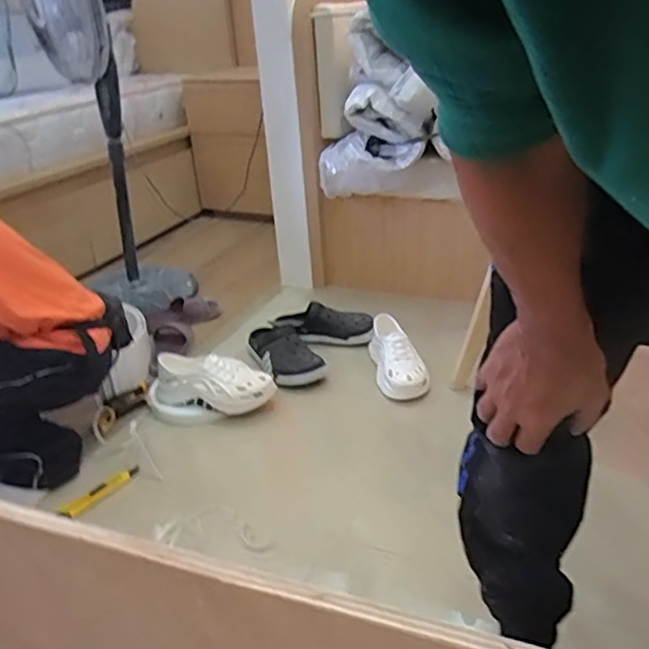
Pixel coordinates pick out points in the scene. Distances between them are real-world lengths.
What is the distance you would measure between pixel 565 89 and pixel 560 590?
63.7 cm

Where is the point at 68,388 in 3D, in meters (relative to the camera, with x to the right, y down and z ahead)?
(-0.469, 0.118, 1.094)

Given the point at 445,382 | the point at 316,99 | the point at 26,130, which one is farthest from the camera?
the point at 26,130

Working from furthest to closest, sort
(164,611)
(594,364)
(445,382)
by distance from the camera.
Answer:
(445,382) > (164,611) > (594,364)

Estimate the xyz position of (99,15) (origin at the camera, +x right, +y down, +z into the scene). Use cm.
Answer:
(-52.0, -71.5, 138.2)

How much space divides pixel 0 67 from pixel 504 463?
222.3 cm

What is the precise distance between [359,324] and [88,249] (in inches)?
39.70

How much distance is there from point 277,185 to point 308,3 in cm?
46.7

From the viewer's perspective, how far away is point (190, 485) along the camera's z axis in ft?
3.627

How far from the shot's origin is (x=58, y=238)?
1856 mm

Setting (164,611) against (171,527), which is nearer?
(164,611)

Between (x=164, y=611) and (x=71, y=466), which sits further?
(x=71, y=466)

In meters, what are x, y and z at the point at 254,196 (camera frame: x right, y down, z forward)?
(-0.252, -0.463, 2.159)

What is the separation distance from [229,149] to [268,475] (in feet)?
4.452

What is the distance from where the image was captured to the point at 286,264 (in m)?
1.801

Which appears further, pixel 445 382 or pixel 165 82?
pixel 165 82

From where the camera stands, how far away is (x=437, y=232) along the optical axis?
5.271ft

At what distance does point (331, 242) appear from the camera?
170.7cm

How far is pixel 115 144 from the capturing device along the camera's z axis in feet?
5.585

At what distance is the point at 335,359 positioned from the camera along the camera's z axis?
1.436 m

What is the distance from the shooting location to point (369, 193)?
160.3 centimetres

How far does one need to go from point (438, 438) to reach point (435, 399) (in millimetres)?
98

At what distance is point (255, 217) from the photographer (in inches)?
86.11
